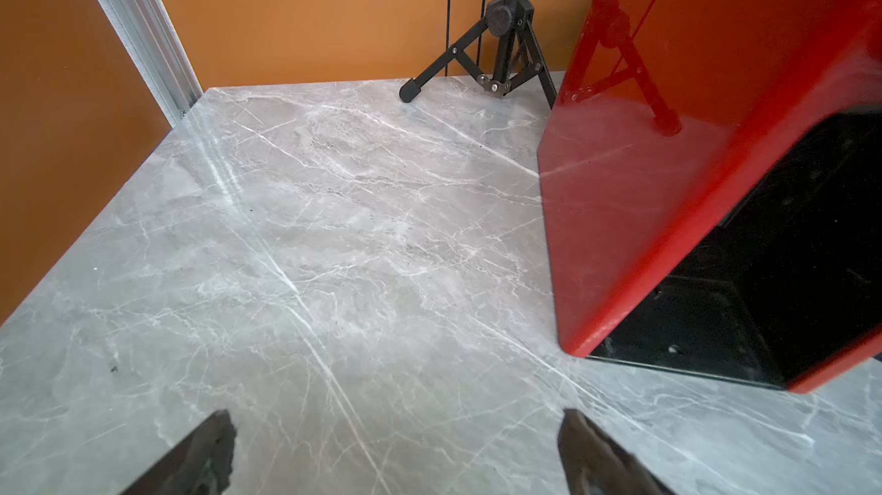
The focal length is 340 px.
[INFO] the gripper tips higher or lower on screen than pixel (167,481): higher
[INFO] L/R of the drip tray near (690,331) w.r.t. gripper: right
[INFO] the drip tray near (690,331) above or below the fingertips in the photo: above
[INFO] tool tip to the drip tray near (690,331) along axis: 7.5 centimeters
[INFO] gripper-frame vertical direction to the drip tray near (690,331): down
